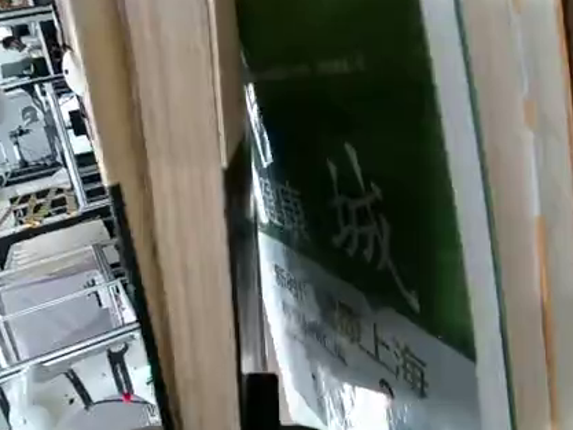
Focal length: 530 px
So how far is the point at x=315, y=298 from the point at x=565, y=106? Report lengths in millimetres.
128
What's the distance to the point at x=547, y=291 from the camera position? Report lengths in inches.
5.9
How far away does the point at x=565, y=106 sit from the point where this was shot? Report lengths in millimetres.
142
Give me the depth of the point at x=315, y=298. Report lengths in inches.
9.2
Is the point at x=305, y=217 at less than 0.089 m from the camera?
No
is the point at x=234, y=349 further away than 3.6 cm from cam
Yes
